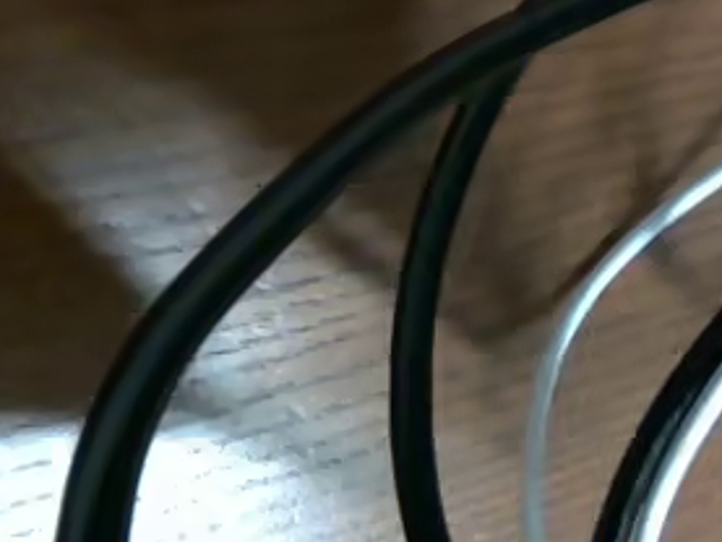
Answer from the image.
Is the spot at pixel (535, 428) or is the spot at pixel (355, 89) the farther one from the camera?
spot at pixel (535, 428)
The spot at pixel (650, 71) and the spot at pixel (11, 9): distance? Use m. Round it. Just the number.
0.08
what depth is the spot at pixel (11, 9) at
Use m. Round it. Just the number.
0.09
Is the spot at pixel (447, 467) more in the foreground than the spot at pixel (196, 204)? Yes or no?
No.
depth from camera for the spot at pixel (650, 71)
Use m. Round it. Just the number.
0.12
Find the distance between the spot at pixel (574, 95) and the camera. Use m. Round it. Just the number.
0.11
